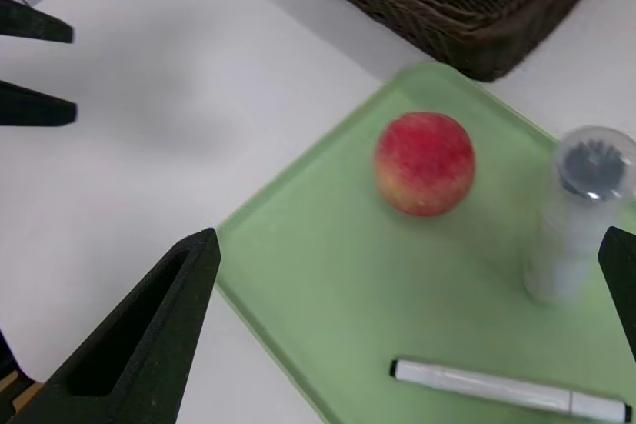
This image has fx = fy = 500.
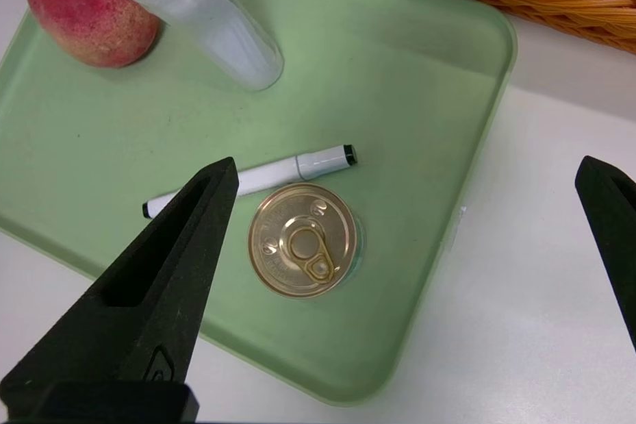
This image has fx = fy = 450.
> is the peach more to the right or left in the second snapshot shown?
left
